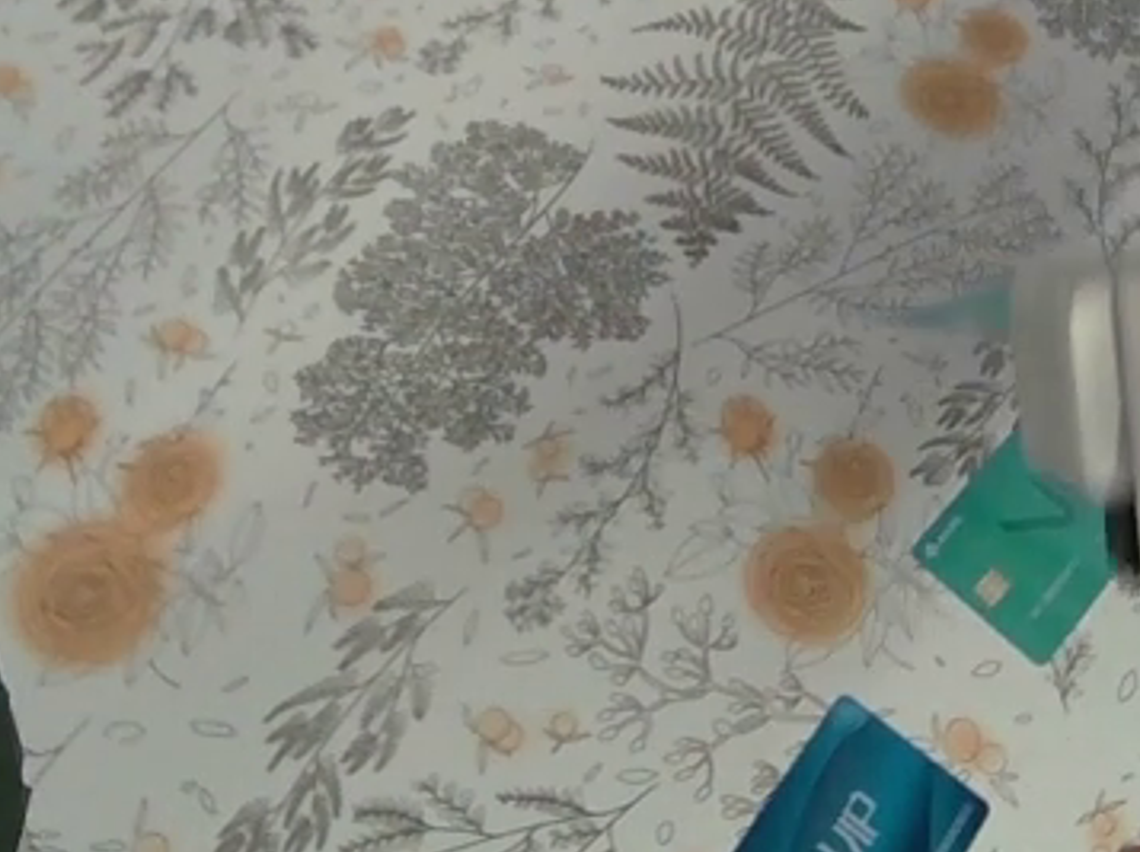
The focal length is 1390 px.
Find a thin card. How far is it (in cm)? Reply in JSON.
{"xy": [1013, 547], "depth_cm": 45.3}
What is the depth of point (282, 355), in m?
0.46
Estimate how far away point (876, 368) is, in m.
0.48
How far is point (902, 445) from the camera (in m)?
0.47
